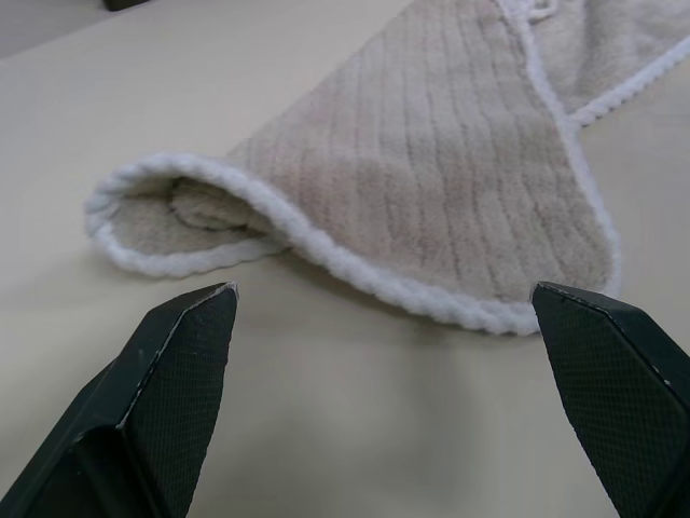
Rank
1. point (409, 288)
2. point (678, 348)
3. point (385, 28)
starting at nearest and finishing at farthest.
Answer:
point (678, 348), point (409, 288), point (385, 28)

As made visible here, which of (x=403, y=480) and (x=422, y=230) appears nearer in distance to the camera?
(x=403, y=480)

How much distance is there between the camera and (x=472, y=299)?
14.2cm

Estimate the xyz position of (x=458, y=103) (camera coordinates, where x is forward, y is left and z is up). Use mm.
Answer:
(216, -58, 80)

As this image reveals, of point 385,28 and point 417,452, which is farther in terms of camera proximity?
point 385,28

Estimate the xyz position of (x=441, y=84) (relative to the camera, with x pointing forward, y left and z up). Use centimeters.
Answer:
(23.1, -5.2, 9.6)

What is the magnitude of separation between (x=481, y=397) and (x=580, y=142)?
132mm

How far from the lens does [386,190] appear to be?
0.174 m

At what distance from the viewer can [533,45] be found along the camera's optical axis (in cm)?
25.0

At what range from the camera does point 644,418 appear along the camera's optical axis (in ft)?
0.208

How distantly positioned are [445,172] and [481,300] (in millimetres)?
64

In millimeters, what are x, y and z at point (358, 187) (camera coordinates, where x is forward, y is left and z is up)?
(173, -5, 30)

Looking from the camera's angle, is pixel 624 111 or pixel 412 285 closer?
pixel 412 285

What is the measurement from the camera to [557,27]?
0.261 meters

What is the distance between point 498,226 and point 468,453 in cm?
8.4

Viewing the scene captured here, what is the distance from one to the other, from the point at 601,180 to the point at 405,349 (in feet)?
0.373

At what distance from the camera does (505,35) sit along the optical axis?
0.262 metres

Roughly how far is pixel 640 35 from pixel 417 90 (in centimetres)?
14.0

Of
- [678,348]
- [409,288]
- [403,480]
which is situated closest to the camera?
[678,348]

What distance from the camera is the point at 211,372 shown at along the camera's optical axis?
83mm

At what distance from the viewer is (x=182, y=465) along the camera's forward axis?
2.68 inches

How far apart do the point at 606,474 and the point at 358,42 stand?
0.282m

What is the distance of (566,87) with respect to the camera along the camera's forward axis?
0.219 meters
